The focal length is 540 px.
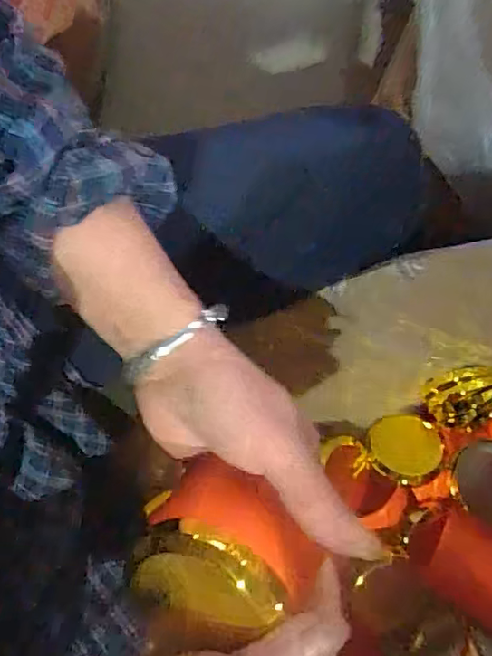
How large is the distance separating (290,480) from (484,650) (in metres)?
0.47

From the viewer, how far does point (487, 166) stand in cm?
43.8

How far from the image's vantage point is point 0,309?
0.34 m

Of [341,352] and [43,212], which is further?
[341,352]

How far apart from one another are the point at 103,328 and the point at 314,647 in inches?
6.77

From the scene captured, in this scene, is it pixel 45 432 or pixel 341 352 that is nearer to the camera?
pixel 45 432

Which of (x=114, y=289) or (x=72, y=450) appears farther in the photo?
(x=72, y=450)

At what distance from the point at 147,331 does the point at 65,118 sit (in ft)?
0.37

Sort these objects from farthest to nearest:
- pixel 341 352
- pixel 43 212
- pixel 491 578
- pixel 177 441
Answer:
pixel 491 578 → pixel 341 352 → pixel 177 441 → pixel 43 212

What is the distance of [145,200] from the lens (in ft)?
0.96

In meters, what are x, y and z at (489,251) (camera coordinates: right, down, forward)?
(0.146, -0.047, 0.334)

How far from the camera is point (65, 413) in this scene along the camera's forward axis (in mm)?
386

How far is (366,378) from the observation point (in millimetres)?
553

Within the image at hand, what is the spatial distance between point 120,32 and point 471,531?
1.31m

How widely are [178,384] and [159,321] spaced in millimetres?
32

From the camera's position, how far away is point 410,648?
1.895ft

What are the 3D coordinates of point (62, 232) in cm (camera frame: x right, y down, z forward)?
(-9.1, -4.7, 26.1)

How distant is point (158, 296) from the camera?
10.61 inches

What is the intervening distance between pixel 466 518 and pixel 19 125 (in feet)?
1.91

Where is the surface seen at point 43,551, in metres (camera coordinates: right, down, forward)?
(-0.142, 0.156, 0.382)

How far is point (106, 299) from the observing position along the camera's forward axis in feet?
0.89

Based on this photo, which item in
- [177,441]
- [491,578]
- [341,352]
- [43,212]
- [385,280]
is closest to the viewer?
[43,212]

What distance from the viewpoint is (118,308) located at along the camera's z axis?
0.27 meters
